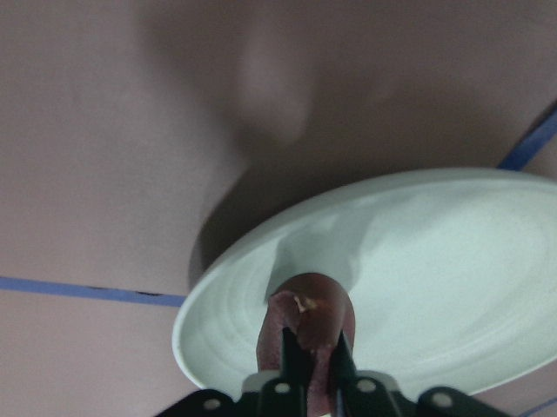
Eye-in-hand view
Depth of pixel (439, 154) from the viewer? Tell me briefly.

Looks like 13.9cm.

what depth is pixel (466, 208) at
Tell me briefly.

Depth: 15.4cm.

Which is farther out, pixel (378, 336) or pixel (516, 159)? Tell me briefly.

Pixel (378, 336) is the farther one.

